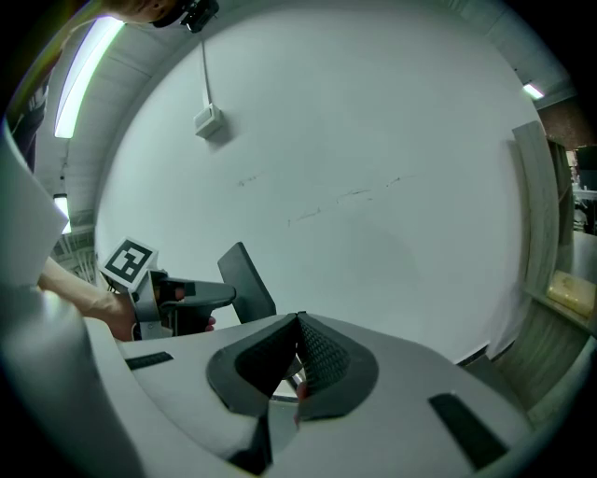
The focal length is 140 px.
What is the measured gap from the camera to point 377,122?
0.276 metres

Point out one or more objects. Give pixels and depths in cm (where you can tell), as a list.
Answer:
- nozzle [243,281]: 21.6 cm
- wand [292,384]

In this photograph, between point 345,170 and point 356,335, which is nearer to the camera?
point 356,335

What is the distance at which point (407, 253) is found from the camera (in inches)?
12.40

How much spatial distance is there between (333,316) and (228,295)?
0.315 m

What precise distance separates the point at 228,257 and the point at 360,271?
314 mm

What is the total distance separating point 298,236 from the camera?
366 mm

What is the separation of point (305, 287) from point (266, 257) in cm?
13.9

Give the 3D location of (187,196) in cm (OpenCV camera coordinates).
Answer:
(-39.8, -15.5, 41.9)

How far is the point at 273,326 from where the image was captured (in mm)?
85

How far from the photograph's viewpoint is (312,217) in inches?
13.85

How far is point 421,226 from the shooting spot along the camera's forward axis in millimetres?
297

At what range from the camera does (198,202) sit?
1.355 ft

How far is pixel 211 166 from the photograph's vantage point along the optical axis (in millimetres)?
383

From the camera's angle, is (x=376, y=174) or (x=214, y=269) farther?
(x=214, y=269)

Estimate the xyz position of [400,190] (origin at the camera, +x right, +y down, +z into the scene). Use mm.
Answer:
(254, -121, 296)

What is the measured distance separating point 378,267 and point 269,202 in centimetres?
33.7

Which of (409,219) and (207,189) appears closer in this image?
(409,219)
